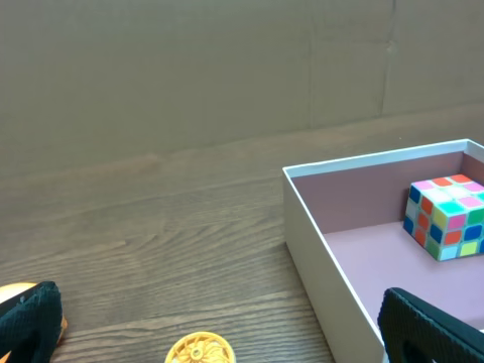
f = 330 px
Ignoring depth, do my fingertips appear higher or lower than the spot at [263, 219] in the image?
The fingertips are lower in the image.
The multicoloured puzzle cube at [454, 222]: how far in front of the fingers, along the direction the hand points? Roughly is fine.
17 cm more.
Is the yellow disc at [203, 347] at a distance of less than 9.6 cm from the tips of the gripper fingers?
no
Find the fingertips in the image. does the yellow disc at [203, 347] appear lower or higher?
The yellow disc at [203, 347] is lower in the image.
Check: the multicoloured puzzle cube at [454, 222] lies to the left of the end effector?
no
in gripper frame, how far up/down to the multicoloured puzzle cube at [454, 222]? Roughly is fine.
The gripper should go 8 cm down.
